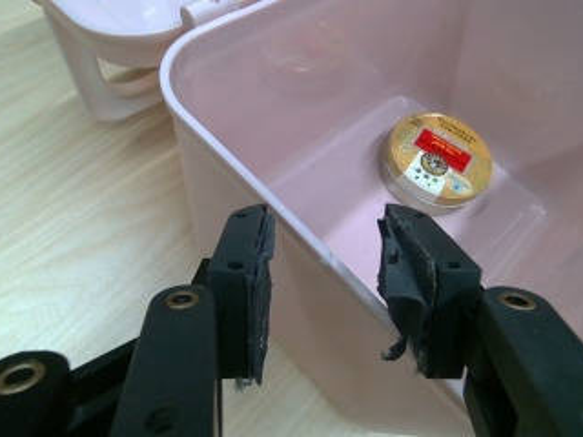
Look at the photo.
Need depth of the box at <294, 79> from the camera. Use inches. about 8.0 inches
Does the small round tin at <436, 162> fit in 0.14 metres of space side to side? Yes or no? yes
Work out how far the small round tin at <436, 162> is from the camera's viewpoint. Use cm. about 25.4 centimetres
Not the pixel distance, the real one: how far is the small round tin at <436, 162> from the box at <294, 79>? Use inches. about 4.4 inches
